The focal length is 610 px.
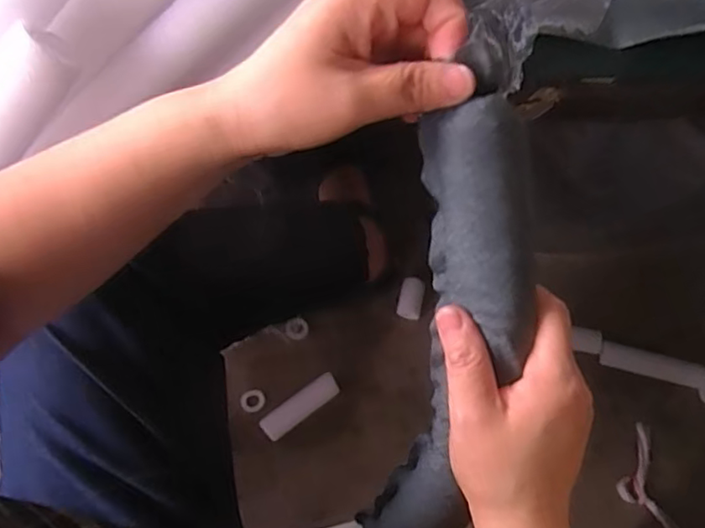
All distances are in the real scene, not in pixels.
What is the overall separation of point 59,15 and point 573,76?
0.381 m

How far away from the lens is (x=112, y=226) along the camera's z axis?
1.067 feet

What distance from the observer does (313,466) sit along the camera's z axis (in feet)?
3.368

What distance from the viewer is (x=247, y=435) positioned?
1087 mm

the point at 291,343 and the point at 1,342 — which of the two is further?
the point at 291,343

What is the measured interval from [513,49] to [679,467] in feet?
2.742

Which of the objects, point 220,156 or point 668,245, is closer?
point 220,156

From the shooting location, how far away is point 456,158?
28.8 cm

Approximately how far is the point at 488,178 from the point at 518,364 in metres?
0.094

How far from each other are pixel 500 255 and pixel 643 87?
1.030ft

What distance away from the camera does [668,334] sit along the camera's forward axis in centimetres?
110.6

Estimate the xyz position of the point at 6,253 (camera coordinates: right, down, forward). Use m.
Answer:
(-0.182, -0.005, 0.326)

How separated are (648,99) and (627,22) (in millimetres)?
68

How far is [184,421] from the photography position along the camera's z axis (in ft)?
1.688

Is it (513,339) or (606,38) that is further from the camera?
(606,38)

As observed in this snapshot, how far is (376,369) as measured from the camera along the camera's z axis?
1.103 metres

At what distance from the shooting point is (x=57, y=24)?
423 millimetres

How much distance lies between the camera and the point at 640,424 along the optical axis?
102.2 centimetres

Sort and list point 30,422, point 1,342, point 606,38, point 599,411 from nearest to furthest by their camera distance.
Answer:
point 1,342
point 30,422
point 606,38
point 599,411

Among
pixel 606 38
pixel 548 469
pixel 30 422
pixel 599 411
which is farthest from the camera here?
pixel 599 411

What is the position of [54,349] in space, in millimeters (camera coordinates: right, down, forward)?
(-214, 63, 443)

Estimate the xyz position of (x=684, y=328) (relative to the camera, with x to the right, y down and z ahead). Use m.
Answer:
(0.618, 0.122, 1.111)

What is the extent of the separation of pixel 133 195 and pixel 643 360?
101.2cm
